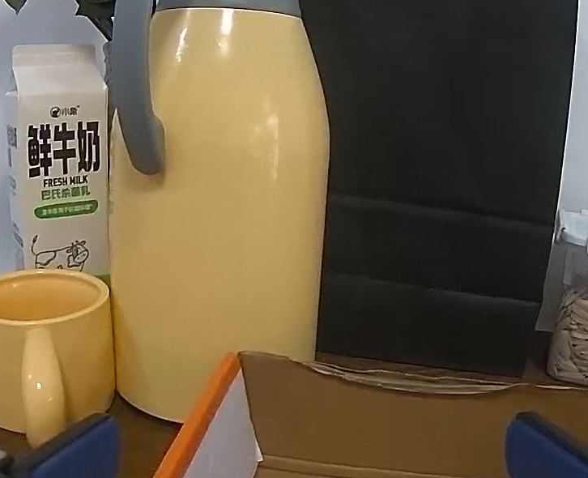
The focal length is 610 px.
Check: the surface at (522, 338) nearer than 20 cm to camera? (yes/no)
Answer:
No
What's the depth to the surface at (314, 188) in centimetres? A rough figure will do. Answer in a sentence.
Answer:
The distance from the camera to the surface at (314, 188) is 37 cm.
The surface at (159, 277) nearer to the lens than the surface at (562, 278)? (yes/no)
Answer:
Yes
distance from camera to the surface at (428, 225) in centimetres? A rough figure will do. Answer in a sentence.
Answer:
Looking through the camera, the surface at (428, 225) is about 45 cm away.
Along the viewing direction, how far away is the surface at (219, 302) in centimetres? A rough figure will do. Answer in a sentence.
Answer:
In this image, the depth of the surface at (219, 302) is roughly 34 cm.
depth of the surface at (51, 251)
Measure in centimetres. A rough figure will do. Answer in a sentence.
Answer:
The camera sees the surface at (51, 251) at a depth of 44 cm.
